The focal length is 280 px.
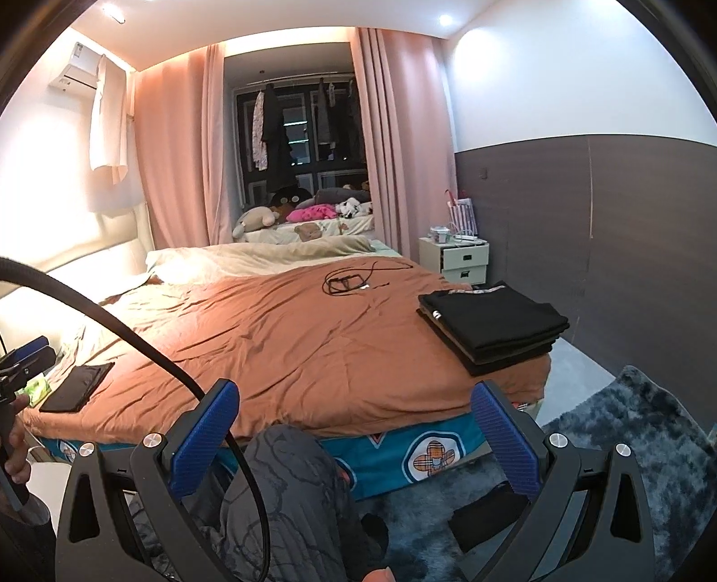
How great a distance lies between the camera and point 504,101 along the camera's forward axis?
135.8 cm

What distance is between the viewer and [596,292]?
111.5 cm

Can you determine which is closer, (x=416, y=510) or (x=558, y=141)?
(x=416, y=510)

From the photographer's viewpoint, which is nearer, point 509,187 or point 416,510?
point 416,510

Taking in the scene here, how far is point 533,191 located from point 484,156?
19.10 inches

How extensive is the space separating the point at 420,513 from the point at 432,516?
3.4 centimetres

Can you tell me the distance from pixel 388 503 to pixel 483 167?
2.021 m

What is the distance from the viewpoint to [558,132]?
1.097 metres

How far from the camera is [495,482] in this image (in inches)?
25.66

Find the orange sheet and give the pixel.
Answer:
(291, 349)

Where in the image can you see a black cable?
[353, 281]

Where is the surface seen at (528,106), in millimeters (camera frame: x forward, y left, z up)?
(1206, -1026, 1132)

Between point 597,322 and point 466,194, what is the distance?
133.8 cm

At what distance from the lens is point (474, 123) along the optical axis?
5.500ft

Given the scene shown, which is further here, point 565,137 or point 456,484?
point 565,137

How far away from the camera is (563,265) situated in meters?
1.315

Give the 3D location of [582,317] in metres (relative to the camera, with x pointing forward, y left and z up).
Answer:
(1.224, -1.258, -0.131)

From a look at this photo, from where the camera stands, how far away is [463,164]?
192.9cm

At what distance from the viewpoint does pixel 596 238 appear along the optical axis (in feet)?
3.506
